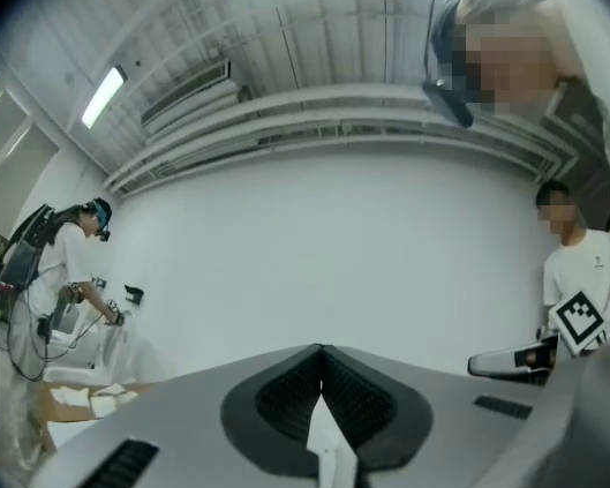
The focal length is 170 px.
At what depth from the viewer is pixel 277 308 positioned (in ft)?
2.988

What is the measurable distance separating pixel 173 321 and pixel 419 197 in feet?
6.392

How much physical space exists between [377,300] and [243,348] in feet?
2.529

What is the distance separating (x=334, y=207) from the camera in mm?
1162

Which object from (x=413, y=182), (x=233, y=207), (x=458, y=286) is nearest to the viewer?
(x=458, y=286)

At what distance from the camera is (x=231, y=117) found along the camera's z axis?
127.3cm

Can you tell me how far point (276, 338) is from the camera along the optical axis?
0.829 m

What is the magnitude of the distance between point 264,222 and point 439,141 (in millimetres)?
1551

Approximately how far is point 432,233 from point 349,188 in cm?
64.2

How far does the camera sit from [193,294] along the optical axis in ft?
3.590

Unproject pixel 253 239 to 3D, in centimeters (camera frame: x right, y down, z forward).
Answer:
(-35.8, -3.5, 118.9)

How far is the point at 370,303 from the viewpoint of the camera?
0.806 meters

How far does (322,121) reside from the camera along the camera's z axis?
4.342 ft

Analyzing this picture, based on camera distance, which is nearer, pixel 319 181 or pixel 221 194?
pixel 319 181

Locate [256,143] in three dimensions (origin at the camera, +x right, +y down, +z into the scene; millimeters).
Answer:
(-491, -1009, 1627)

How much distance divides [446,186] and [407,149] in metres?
0.517

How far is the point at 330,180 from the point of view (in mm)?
1302

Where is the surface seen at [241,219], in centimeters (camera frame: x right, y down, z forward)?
(-48.7, -19.0, 131.2)

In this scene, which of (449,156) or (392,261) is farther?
(449,156)

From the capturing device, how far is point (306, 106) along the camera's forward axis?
54.25 inches

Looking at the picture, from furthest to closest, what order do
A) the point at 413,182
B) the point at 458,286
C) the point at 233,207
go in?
the point at 233,207
the point at 413,182
the point at 458,286

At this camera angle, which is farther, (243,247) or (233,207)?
(233,207)

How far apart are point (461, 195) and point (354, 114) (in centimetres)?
100.4
